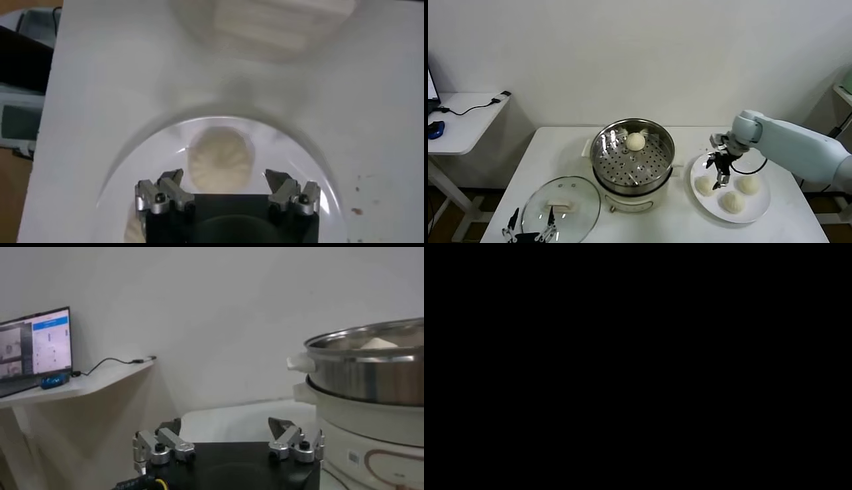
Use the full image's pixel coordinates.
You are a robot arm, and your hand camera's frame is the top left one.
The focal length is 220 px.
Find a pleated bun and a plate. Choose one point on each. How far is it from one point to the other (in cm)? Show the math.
Pleated bun: at (220, 155), depth ≈ 29.2 cm
Plate: at (126, 171), depth ≈ 27.7 cm
Offset across the image ≈ 12.1 cm
Depth offset = 29.2 − 27.7 = 1.5 cm
Total distance = √(offset across the image² + depth offset²) = √(12.1² + 1.5²) = 12.2 cm
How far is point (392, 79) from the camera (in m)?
0.331
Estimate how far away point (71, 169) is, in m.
0.289
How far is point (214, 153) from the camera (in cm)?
29.2
